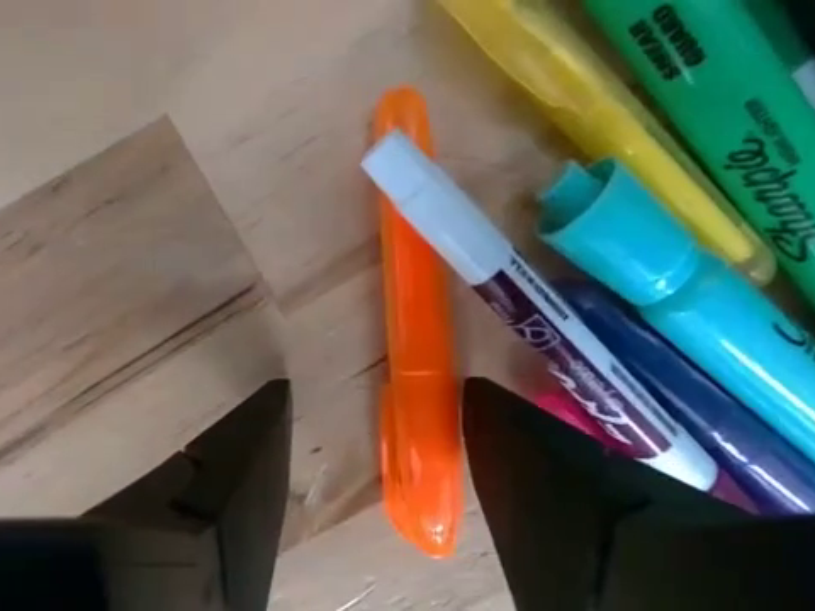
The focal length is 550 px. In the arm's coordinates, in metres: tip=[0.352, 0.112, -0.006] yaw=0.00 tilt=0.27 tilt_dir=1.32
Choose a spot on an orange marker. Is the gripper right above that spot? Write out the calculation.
Orange marker: pixel (421, 391)
Where the gripper would land: (381, 398)
Error right in the image: about 0.007 m
Error up in the image: about 0.002 m
Image right, in the arm's axes = (cos(yaw), sin(yaw)) = (cos(0.00), sin(0.00)) = (1.000, 0.000)
Image up, in the arm's axes = (-sin(yaw), cos(yaw)) = (0.000, 1.000)
Move = error right * image right + error up * image up = 0.007 * (1.000, 0.000) + 0.002 * (0.000, 1.000) = (0.007, 0.002) m
New position = tip + move = (0.352, 0.112) + (0.007, 0.002) = (0.359, 0.114) m
Length of the move = sqrt(0.007^2 + 0.002^2) = 0.007 m
Lined up (within 0.02 m)? 0.007 < 0.02, so yes
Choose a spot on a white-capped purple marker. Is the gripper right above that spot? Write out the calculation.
White-capped purple marker: pixel (542, 323)
Where the gripper would land: (381, 398)
Error right in the image: about 0.026 m
Error up in the image: about 0.016 m
Image right, in the arm's axes = (cos(yaw), sin(yaw)) = (cos(0.00), sin(0.00)) = (1.000, 0.000)
Image up, in the arm's axes = (-sin(yaw), cos(yaw)) = (0.000, 1.000)
Move = error right * image right + error up * image up = 0.026 * (1.000, 0.000) + 0.016 * (0.000, 1.000) = (0.026, 0.016) m
New position = tip + move = (0.352, 0.112) + (0.026, 0.016) = (0.378, 0.128) m
Length of the move = sqrt(0.026^2 + 0.016^2) = 0.031 m
Lined up (within 0.02 m)? 0.031 >= 0.02, so no
